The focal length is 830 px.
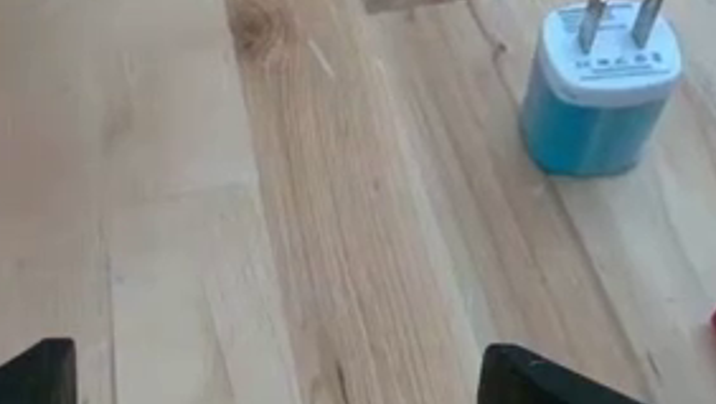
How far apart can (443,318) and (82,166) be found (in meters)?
0.111

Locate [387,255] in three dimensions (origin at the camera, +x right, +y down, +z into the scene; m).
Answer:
(0.007, 0.014, 0.218)

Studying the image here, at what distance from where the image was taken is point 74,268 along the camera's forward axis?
0.212m

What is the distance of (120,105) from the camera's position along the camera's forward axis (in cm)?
24.7

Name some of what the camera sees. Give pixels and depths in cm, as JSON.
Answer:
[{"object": "blue-and-white plug", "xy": [605, 85], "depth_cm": 20.8}]

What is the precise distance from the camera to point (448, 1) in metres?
0.276

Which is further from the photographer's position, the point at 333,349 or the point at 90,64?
the point at 90,64

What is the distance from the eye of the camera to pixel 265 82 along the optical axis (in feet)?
0.833

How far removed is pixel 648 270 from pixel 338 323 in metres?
0.077

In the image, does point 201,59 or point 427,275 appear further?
point 201,59

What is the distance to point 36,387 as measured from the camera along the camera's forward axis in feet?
0.275

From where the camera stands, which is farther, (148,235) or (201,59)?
(201,59)

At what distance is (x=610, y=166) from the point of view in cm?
23.0

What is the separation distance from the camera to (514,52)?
263 mm

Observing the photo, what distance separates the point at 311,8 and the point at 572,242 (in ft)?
0.372

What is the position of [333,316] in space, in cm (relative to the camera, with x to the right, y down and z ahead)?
(-0.7, 2.8, 20.7)

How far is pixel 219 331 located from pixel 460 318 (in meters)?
0.059

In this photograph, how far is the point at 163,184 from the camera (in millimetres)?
230
